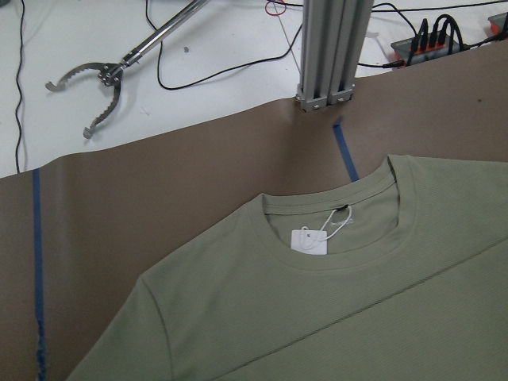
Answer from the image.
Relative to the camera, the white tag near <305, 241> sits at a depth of 42.5 centimeters.
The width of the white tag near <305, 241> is 2.7 centimeters.
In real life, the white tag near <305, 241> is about 4.1 centimeters long.
